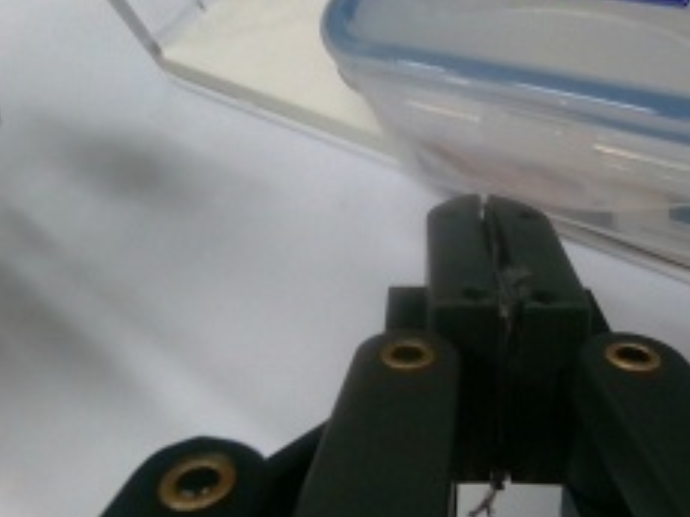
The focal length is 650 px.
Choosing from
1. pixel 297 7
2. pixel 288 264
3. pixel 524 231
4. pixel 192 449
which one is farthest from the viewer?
pixel 297 7

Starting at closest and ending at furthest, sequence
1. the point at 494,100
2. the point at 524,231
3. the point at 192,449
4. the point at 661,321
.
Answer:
the point at 192,449
the point at 524,231
the point at 494,100
the point at 661,321

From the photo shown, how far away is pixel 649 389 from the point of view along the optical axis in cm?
6.6

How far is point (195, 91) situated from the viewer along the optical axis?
0.268 m

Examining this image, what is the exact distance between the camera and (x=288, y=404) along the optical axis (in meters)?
0.173

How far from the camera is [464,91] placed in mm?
128

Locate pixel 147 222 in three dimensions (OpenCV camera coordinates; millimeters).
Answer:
(-67, -13, 233)

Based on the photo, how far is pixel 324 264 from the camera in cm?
19.4

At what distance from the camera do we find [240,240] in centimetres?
21.2

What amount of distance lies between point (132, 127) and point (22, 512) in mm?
147

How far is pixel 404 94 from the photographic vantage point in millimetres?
139

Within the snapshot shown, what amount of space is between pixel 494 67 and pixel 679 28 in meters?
0.034

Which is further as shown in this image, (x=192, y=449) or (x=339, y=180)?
(x=339, y=180)

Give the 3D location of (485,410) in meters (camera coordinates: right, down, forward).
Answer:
(0.018, 0.019, 0.081)

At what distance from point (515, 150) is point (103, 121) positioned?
20.4 cm

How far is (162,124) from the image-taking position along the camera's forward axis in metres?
0.263

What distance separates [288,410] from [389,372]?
10.6 cm

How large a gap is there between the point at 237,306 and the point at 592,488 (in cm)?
13.9

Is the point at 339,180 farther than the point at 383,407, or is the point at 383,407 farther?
the point at 339,180

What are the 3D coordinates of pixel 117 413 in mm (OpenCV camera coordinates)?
(-62, 43, 191)

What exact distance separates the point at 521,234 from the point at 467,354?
23 millimetres

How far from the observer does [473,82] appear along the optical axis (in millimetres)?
124

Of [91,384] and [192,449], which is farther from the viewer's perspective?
[91,384]
